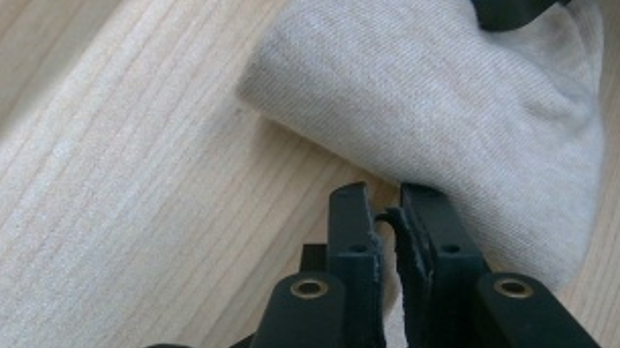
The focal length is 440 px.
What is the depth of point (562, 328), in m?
0.064
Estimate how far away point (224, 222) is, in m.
0.108
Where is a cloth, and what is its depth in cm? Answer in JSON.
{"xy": [454, 106], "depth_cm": 10.0}
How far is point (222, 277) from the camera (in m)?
0.105
